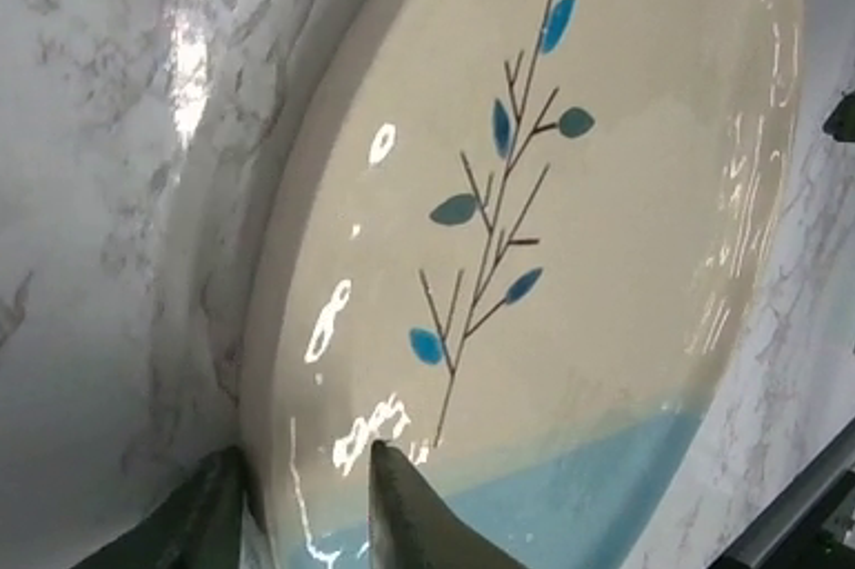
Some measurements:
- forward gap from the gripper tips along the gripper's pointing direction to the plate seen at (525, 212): 5.6 centimetres
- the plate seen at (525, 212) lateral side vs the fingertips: right
